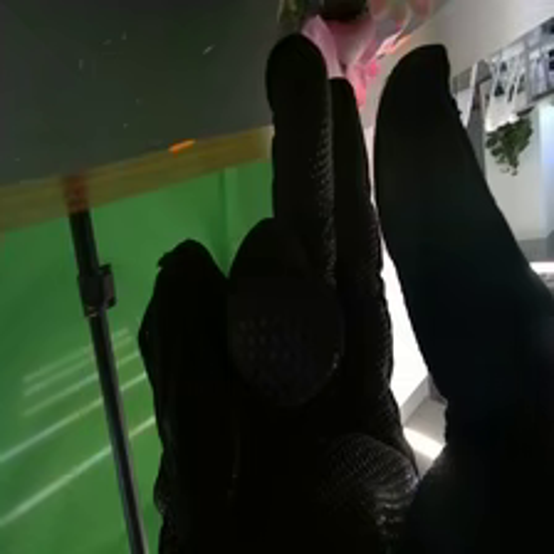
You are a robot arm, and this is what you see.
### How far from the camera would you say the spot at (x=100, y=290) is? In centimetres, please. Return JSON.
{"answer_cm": 33.6}

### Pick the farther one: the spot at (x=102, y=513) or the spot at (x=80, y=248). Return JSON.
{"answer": "spot at (x=102, y=513)"}

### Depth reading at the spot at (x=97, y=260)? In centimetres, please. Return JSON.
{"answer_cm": 34.2}

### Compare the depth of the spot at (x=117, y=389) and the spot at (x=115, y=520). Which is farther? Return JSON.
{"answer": "spot at (x=115, y=520)"}

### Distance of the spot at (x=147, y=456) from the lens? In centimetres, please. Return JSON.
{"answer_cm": 113.0}

